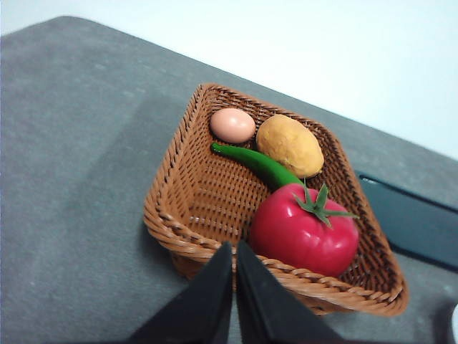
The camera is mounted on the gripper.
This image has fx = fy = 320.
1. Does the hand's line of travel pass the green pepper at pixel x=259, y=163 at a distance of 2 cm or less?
no
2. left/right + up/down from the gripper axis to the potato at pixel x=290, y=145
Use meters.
right by 0.063, down by 0.031
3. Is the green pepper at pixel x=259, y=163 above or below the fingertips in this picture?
above
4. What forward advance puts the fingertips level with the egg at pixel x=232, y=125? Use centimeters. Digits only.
28.4
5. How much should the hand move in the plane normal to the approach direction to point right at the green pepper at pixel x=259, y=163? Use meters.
right by 0.027, down by 0.048
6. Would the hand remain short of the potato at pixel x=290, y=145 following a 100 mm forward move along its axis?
yes
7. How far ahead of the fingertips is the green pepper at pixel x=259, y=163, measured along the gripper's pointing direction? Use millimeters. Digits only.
240
